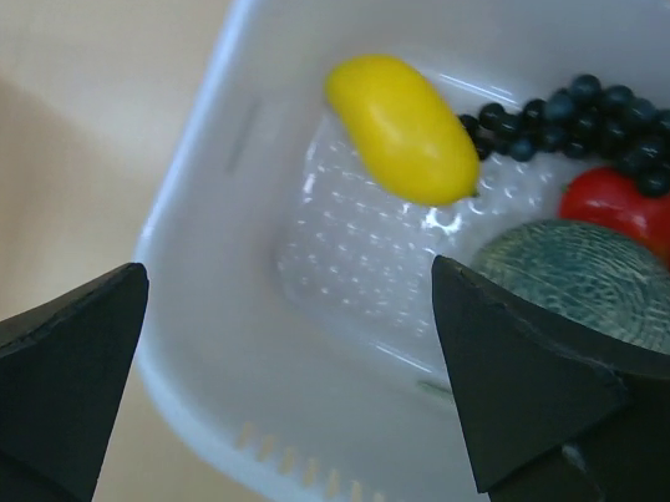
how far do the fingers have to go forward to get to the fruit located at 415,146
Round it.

Along where the gripper points, the separation between its tips and the fruit located at 415,146 is 14 cm.

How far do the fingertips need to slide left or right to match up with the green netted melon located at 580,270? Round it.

The TCP must translate sideways to align with the green netted melon located at 580,270, by 14 cm right.

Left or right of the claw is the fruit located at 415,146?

Measured against the claw, the fruit located at 415,146 lies right.

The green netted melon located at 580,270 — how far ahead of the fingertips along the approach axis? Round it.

The approach depth from the fingertips to the green netted melon located at 580,270 is about 5 cm.

